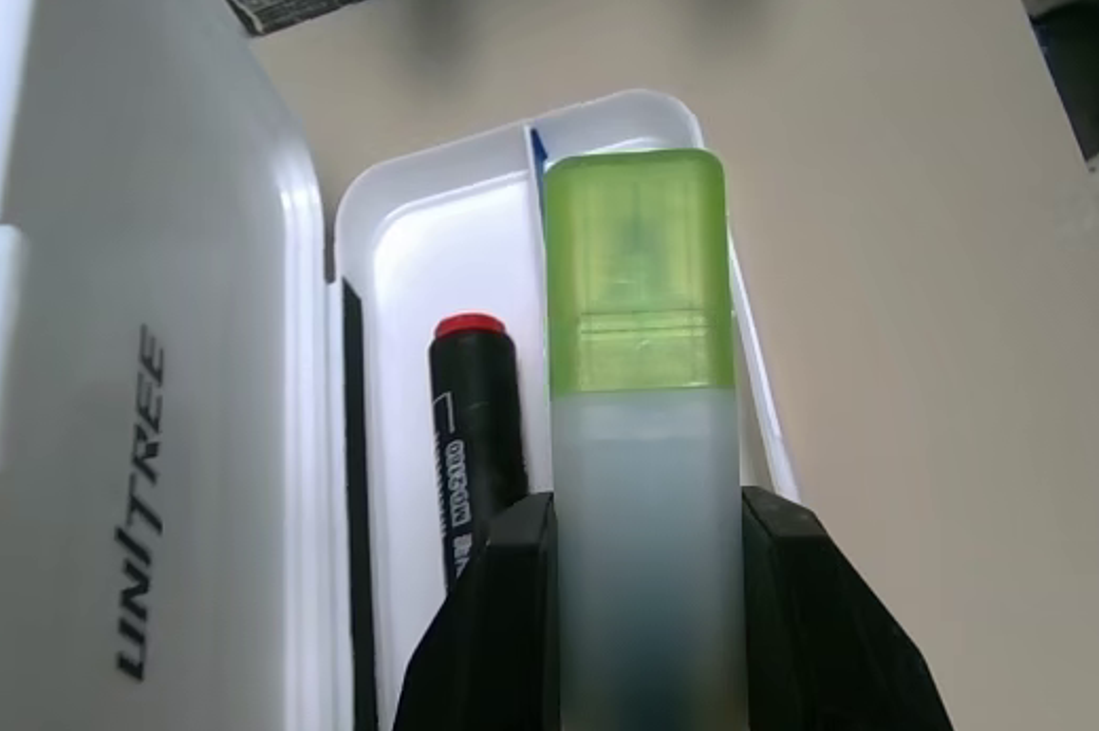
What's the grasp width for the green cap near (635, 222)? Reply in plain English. That'd be about 2.4 cm.
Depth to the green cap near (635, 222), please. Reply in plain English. Somewhere near 11.0 cm.
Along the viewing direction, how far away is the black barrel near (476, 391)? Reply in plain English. The depth is 17.1 cm.
